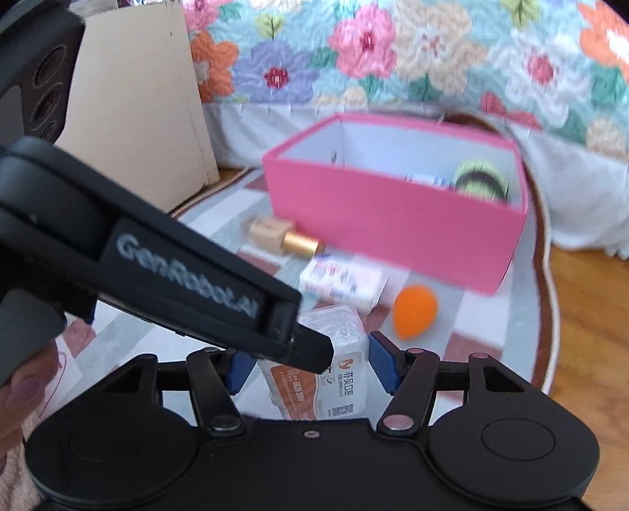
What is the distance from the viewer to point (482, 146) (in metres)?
0.337

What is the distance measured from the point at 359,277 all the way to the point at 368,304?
3.3 cm

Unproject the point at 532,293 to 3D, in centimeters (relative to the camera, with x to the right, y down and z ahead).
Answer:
(25.8, 2.6, 26.9)

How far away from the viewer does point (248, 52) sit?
0.429 metres

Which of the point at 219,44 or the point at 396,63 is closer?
the point at 396,63

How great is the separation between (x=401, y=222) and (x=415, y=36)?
308 millimetres

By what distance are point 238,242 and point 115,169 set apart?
239 mm

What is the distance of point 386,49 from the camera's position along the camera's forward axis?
36.6 centimetres

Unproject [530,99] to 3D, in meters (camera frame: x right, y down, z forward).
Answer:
(0.294, -0.230, 0.255)

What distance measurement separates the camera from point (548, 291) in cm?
26.8

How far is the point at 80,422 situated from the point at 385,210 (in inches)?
11.12

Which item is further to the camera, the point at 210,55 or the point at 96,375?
the point at 210,55

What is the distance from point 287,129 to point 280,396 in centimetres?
51.8

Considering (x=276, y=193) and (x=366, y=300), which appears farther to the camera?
(x=276, y=193)

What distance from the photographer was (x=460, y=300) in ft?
0.917

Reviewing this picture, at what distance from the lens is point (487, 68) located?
27.4 cm

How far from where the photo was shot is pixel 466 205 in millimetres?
223

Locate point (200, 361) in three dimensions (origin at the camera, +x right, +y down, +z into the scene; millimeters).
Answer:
(-36, 29, 88)

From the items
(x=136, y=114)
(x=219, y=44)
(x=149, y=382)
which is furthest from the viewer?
(x=219, y=44)

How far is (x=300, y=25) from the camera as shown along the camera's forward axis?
404 millimetres

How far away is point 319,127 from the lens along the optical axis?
40.3cm

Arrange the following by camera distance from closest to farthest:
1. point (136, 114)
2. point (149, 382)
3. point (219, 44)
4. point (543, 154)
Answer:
point (149, 382) → point (543, 154) → point (136, 114) → point (219, 44)

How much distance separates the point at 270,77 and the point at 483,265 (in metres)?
0.489
